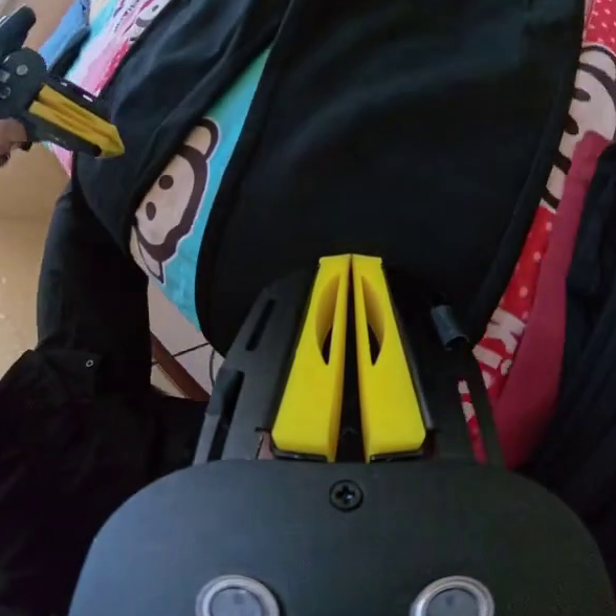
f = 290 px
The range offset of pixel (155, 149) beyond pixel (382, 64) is 9 cm.
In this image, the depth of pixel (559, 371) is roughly 15 cm.
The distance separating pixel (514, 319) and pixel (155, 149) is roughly 39 cm.
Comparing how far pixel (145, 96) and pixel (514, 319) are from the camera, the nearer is pixel (514, 319).
